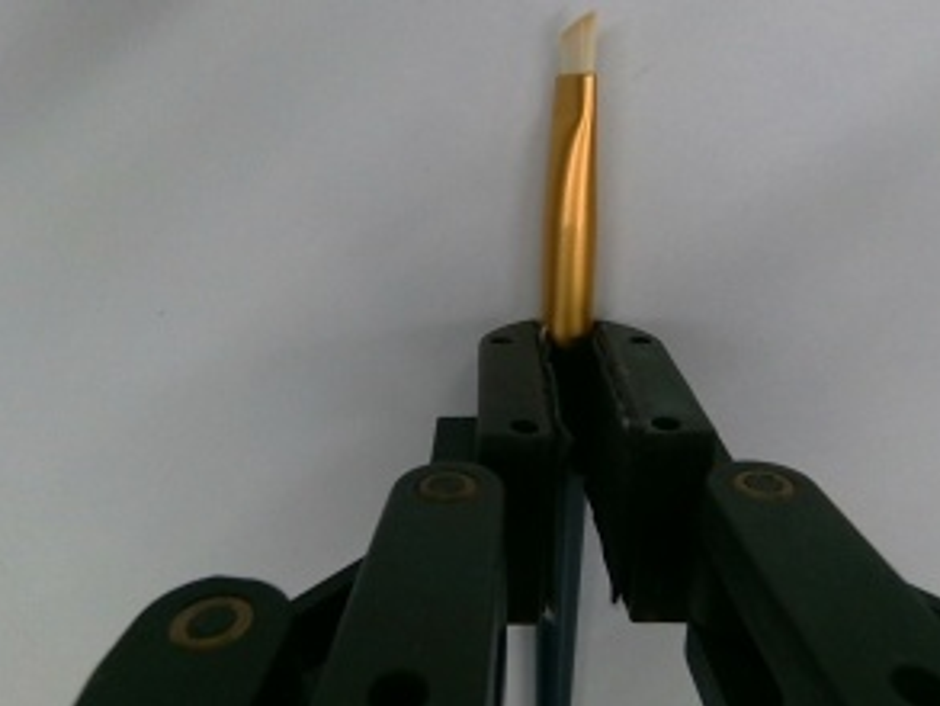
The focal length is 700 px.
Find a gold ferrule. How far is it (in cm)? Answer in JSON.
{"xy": [569, 216], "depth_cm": 9.5}
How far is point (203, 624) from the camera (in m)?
0.06
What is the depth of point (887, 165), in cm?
9.8
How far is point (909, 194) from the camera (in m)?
0.10
